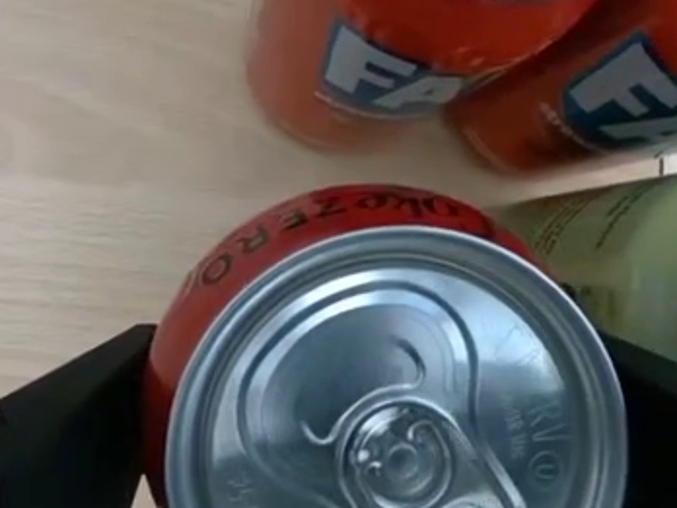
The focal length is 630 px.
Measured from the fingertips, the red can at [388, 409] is 3.3 cm away.
